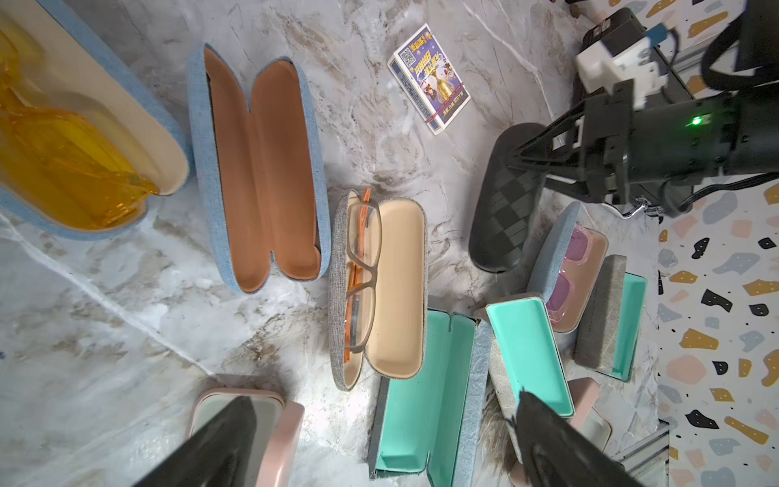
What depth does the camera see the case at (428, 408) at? Around 29.2 centimeters
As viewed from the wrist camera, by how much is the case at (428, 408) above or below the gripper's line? Down 18.2 centimeters
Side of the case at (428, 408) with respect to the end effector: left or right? Right
